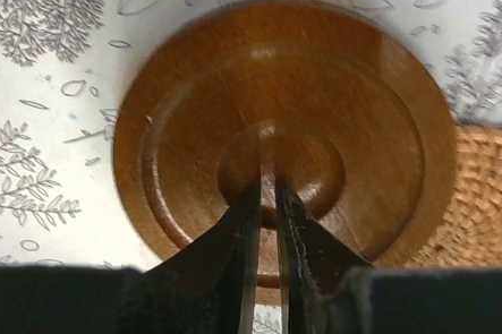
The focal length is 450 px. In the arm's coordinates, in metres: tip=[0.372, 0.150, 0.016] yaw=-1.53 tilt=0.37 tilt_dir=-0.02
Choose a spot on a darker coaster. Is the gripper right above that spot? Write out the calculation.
Darker coaster: pixel (278, 90)
Going straight down, the gripper lands at: (267, 176)
Gap right in the image ≈ 0.004 m
Gap up in the image ≈ 0.038 m
Image right, in the arm's axes = (cos(yaw), sin(yaw)) = (cos(-1.53), sin(-1.53)) = (0.041, -0.999)
Image up, in the arm's axes = (-sin(yaw), cos(yaw)) = (0.999, 0.041)
Move = gap right * image right + gap up * image up = 0.004 * (0.041, -0.999) + 0.038 * (0.999, 0.041) = (0.038, -0.002) m
Goal = tip + move = (0.372, 0.150) + (0.038, -0.002) = (0.410, 0.148) m
Length of the move = sqrt(0.038^2 + (-0.002)^2) = 0.038 m
Lined up (within 0.02 m)? 0.038 >= 0.02, so no
